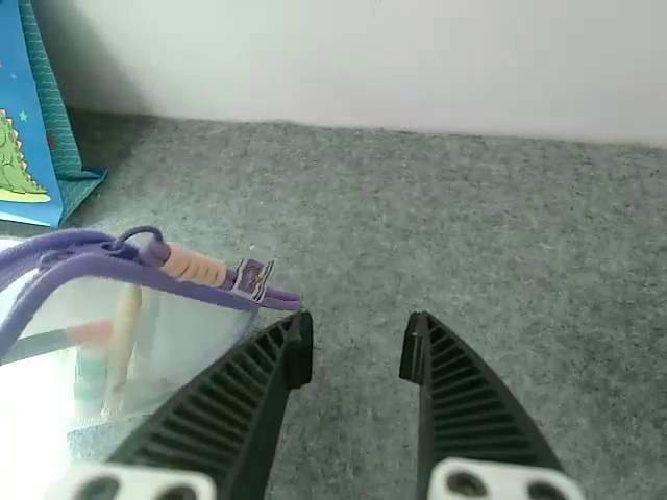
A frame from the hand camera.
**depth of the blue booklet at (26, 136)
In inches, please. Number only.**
17.6

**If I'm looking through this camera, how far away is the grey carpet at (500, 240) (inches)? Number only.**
14.5

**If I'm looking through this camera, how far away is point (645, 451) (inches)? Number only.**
11.0

